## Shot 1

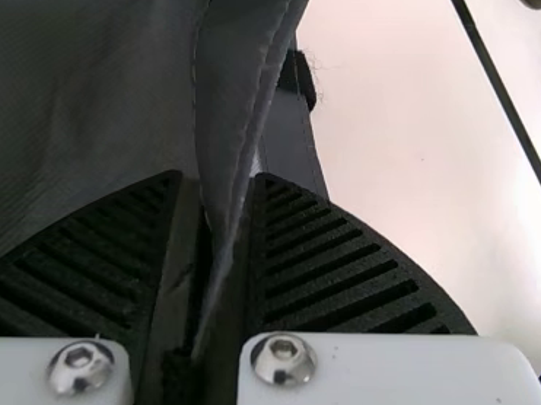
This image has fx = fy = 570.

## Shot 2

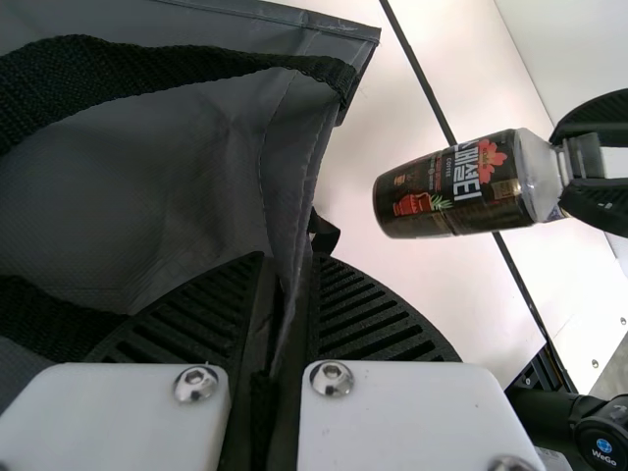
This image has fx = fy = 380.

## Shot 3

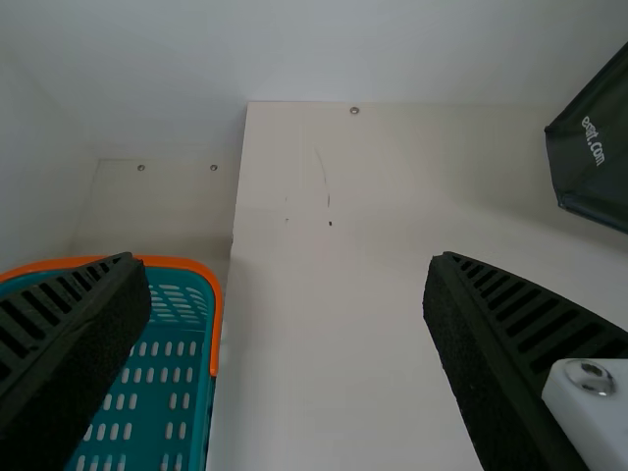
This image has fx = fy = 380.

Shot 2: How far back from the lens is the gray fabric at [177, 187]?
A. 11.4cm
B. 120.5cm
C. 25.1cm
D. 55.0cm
C

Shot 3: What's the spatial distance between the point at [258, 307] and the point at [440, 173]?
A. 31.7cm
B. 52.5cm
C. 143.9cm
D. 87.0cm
A

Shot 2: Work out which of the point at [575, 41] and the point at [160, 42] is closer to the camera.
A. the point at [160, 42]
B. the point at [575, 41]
A

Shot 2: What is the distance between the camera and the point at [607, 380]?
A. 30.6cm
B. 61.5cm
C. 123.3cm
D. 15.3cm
B

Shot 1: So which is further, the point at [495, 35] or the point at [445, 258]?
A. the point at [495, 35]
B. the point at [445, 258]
A

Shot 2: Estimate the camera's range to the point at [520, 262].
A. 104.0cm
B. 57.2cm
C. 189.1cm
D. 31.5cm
B

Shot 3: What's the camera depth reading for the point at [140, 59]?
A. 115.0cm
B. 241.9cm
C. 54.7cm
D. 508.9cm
C

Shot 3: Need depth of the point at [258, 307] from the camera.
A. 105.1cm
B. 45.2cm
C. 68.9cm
B

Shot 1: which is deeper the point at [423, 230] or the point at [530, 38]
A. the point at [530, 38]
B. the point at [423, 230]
A

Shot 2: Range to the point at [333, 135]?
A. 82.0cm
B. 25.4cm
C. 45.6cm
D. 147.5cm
C

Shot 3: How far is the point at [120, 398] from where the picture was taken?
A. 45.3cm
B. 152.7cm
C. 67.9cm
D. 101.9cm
A

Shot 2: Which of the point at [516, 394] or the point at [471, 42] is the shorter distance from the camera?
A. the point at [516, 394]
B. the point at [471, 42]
A

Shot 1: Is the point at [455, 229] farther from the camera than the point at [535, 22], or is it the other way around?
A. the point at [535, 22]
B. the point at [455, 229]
A

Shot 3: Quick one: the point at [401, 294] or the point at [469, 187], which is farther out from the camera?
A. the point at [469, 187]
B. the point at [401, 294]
A

